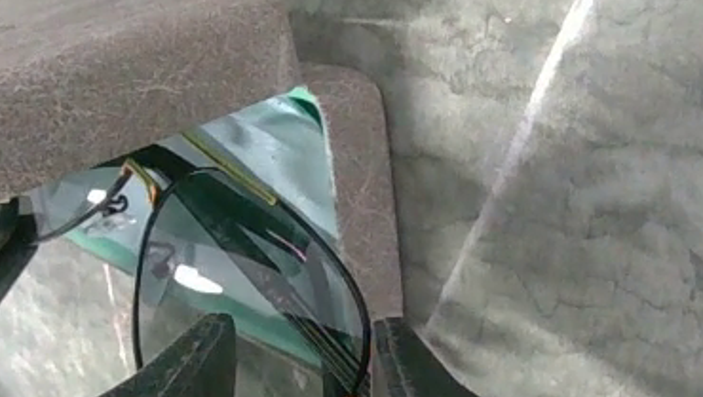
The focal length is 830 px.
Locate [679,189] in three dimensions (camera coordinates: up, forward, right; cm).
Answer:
(0.1, 12.1, 4.8)

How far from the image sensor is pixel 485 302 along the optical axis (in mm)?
159

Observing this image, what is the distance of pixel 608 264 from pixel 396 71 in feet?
0.177

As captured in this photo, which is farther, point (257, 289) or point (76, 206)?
point (76, 206)

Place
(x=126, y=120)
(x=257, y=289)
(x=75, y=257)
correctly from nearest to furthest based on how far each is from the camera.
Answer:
(x=126, y=120)
(x=257, y=289)
(x=75, y=257)

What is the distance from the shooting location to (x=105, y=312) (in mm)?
324

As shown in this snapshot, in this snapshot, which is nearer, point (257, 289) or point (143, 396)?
point (143, 396)

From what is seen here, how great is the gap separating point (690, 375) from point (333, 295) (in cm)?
7.1

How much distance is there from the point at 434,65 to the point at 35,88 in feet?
0.227

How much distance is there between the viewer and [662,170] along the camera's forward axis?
122 millimetres

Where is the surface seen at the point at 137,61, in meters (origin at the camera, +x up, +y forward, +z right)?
(0.021, 0.125, -0.032)

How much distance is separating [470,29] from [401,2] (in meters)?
0.017

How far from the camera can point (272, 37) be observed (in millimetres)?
139

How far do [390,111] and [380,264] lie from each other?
31mm

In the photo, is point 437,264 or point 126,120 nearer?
point 126,120

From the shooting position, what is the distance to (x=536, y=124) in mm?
137

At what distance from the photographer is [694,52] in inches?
4.45

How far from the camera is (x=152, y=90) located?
0.127m

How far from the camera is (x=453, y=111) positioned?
0.491ft

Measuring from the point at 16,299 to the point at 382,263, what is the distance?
1.025 feet

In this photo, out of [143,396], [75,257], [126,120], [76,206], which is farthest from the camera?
[75,257]

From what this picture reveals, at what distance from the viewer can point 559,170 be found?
136 mm

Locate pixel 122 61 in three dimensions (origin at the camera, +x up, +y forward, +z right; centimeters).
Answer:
(2.0, 12.3, -3.4)
